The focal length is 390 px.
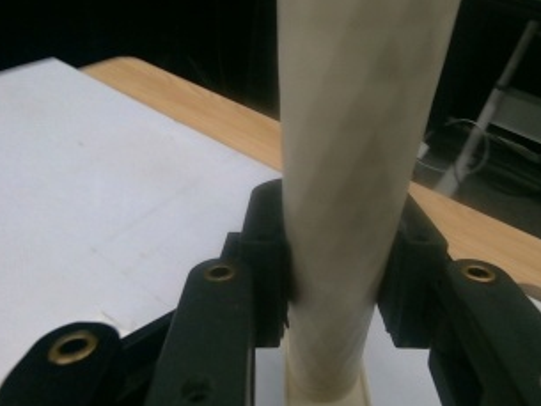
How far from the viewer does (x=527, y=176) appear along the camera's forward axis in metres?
1.556

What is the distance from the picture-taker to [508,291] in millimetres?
64

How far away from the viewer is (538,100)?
123.9 centimetres

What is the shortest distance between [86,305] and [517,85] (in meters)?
1.469

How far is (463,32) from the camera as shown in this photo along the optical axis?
1.326 m

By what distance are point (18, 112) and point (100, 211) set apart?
168 millimetres

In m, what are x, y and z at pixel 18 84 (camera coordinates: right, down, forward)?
(-0.258, -0.122, 0.411)

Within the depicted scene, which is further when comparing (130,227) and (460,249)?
(460,249)

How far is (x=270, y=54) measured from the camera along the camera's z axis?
1.329 metres

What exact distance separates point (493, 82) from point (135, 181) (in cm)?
142.2

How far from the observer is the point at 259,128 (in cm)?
42.3

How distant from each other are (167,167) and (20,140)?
12.9 centimetres

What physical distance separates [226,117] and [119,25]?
960mm

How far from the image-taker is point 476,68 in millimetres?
1357

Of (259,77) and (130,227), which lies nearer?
(130,227)

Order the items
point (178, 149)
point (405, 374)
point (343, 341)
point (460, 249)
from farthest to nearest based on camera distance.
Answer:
point (178, 149), point (460, 249), point (405, 374), point (343, 341)

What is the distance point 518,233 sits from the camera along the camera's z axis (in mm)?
330

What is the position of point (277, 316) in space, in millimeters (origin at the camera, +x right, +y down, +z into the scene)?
(2, 24, 82)

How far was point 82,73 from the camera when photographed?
44.2cm

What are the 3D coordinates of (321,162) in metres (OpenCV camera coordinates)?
(0.008, -0.006, 0.061)

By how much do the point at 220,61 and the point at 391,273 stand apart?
1.382 m

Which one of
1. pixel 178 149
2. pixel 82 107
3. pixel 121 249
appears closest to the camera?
pixel 121 249

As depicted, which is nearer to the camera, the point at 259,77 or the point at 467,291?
the point at 467,291
